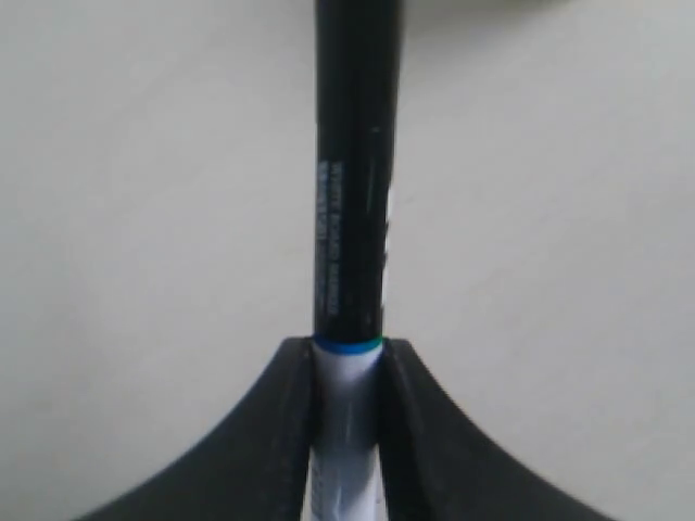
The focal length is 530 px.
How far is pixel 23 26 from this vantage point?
0.639ft

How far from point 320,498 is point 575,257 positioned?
0.14 m

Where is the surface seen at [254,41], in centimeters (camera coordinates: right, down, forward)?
(-3.3, -7.0, 19.4)

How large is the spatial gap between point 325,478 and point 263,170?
0.399 feet

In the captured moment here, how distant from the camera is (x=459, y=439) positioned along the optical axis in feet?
0.26

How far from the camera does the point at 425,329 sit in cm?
20.4

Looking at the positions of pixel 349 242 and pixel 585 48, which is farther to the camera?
pixel 585 48

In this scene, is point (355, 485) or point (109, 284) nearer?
point (355, 485)

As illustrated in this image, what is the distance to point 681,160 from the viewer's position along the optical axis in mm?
196

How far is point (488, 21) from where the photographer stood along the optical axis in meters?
0.19

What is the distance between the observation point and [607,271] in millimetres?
200

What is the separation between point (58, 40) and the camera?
19.5 cm

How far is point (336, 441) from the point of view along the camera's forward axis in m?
0.10

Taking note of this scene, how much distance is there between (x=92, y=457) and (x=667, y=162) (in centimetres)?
24.5

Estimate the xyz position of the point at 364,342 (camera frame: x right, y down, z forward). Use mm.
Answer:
(3, 19, 96)

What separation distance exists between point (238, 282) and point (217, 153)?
49 mm

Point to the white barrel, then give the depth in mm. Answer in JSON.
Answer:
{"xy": [349, 435], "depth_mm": 101}
